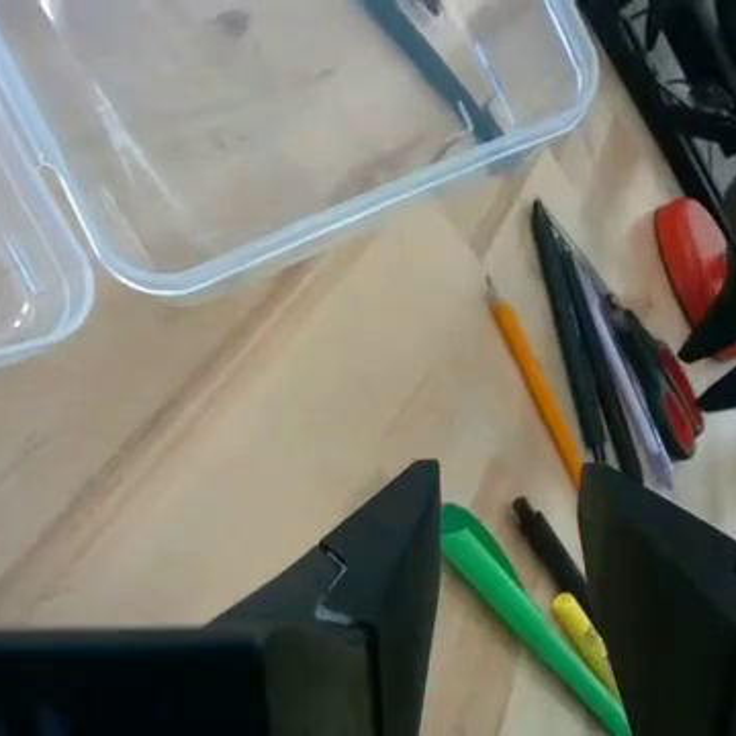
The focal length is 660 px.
The camera is separated from the yellow pen near (571, 616) by 257 mm.
The arm brings its fingertips to the green pen near (475, 555) by translating the gripper 3 mm to the left, 74 mm down and 88 mm forward.
Centering the claw on the yellow pen near (571, 616) means moving it 36 mm to the right and 121 mm down.
The gap between the jaw tips and the orange pencil is about 196 mm.
